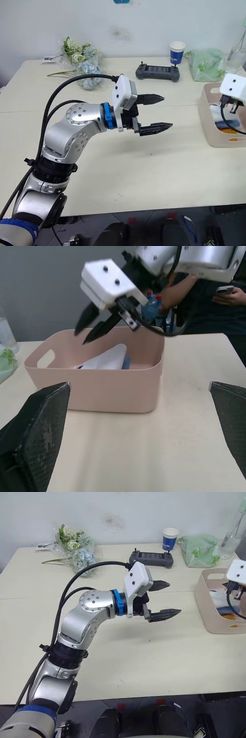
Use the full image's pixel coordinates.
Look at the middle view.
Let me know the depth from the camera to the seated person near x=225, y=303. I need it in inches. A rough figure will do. Close to 39in.
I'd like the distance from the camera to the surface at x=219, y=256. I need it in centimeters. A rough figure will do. Roughly 24cm from the viewpoint.
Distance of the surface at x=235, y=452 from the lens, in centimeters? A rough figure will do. The surface at x=235, y=452 sits about 8cm away.
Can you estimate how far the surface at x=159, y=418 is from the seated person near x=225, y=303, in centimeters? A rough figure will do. They're about 91cm apart.
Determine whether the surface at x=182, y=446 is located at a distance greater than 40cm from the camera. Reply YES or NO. NO.
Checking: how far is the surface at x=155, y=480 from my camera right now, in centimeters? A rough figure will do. Roughly 25cm.
